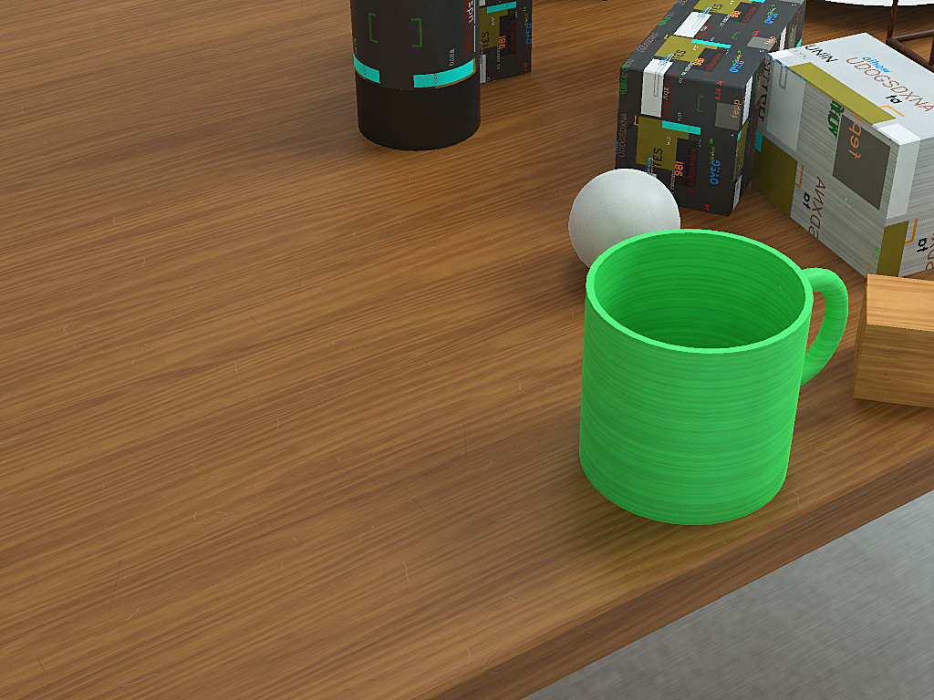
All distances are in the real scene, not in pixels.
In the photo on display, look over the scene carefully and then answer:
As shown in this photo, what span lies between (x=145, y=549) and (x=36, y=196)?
313 millimetres

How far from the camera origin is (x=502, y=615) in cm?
55.1

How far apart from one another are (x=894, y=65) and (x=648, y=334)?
23.5cm

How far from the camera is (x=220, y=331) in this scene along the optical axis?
708mm

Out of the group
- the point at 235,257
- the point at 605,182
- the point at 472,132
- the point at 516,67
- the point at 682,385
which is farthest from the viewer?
the point at 516,67

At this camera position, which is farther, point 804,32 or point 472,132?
point 804,32

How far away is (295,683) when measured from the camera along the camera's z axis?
525mm

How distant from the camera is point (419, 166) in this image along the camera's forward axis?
842 mm

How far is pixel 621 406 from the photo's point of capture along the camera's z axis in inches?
22.46

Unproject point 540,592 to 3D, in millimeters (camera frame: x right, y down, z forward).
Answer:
(29, 95, 560)

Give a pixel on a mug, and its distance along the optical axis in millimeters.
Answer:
[698,402], 553 millimeters

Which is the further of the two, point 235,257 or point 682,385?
point 235,257

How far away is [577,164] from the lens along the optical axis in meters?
0.841

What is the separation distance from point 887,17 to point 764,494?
0.536 meters

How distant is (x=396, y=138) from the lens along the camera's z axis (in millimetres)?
855

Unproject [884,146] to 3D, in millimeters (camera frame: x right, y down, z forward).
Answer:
(203, -99, 696)

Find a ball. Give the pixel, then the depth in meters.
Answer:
[619, 211], 0.702 meters

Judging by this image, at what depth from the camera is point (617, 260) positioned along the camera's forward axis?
1.977 ft

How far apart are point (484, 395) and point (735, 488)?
0.135 meters
